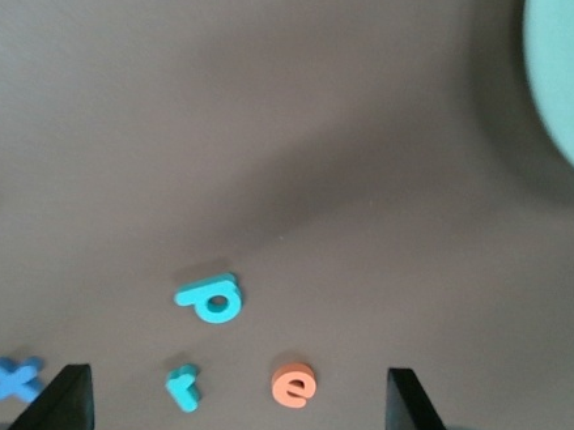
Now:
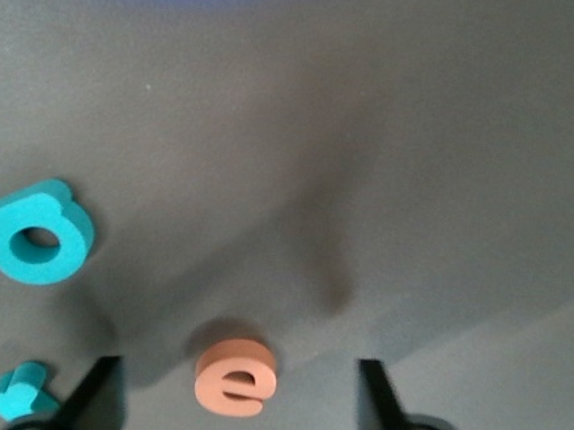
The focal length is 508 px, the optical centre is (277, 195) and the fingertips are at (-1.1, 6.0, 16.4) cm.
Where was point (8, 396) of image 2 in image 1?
[177, 381]
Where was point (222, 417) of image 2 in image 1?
[284, 407]
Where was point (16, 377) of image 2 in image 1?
[181, 371]
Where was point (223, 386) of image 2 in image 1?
[287, 388]
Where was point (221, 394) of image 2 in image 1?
[286, 392]
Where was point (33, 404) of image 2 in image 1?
[188, 388]
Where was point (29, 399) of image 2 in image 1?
[187, 384]
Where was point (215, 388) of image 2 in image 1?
[283, 389]
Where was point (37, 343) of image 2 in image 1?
[196, 354]
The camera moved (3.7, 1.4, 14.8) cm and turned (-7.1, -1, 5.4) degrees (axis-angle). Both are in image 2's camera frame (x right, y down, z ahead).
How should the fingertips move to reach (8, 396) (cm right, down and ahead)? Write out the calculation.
Match in image 1: (177, 381)
Lens distortion: small
Corrected for the turn = (177, 381) rotated by (7.1, 1, -5.4) degrees = (204, 320)
Shift in x = 204 − 8 = 196 px
Pixels from centre = 204 − 277 = -73 px
Depth = (focal length × move right − pixels from centre × move ahead) / shift = (508 × 3.7 − (-73) × 14.8) / 196 = (1879.6 − (-1080.4)) / 196 = 2960 / 196 = 15.1 cm
Right of the camera ≈ -8.1 cm
Down from the camera ≈ 6.1 cm
From the fingertips = (right, down, depth) − fingertips = (-8.1, 6.1, 15.1) − (-1.1, 6.0, 16.4) = (-7.0, 0.1, -1.3) cm
If I closed now, would that point be between the fingertips? no
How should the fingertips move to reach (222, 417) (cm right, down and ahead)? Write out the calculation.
Match in image 1: (284, 407)
Lens distortion: small
Corrected for the turn = (284, 407) rotated by (7.1, 1, -5.4) degrees = (309, 335)
Shift in x = 309 − 222 = 87 px
Pixels from centre = 309 − 277 = 32 px
Depth = (focal length × move right − pixels from centre × move ahead) / shift = (508 × 3.7 − 32 × 14.8) / 87 = (1879.6 − 473.6) / 87 = 1406 / 87 = 16.2 cm
Right of the camera = (x − centre x) × depth / focal length = (222 − 277) × 16.2 / 508 = -1.8 cm
Down from the camera = (y − centre y) × depth / focal length = (417 − 195) × 16.2 / 508 = 7.1 cm
From the fingertips = (right, down, depth) − fingertips = (-1.8, 7.1, 16.2) − (-1.1, 6.0, 16.4) = (-0.7, 1.1, -0.2) cm
If I closed now, would that point be between the fingertips? maybe
